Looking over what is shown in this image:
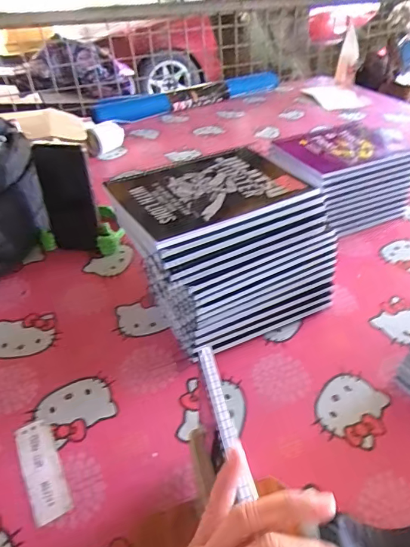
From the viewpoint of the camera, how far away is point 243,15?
1274 millimetres

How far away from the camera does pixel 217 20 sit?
4.158ft

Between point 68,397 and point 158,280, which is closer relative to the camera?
point 158,280

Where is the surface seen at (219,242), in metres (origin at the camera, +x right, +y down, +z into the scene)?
(0.016, -0.031, 0.431)

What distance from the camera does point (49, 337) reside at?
55.4 cm

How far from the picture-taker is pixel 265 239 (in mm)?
454

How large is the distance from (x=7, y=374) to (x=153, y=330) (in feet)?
0.56

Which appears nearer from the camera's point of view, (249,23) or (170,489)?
(170,489)

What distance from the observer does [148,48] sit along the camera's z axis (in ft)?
4.21

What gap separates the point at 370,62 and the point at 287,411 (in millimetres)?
1514

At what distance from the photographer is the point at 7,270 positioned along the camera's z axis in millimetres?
643

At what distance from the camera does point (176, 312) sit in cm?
44.4

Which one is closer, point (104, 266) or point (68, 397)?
point (68, 397)

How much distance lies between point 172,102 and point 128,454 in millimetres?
1014

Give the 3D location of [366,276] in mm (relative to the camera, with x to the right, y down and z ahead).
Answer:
(239, 4, 610)

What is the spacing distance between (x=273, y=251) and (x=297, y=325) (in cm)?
12.1

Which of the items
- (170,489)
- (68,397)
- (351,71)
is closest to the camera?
(170,489)

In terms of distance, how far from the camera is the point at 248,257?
0.46 meters

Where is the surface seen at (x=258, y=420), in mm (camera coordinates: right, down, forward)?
(56, 153, 440)

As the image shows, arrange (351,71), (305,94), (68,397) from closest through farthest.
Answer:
1. (68,397)
2. (305,94)
3. (351,71)

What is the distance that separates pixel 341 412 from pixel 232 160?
320 mm

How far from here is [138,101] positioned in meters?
1.16

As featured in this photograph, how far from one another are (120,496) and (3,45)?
1.63 metres
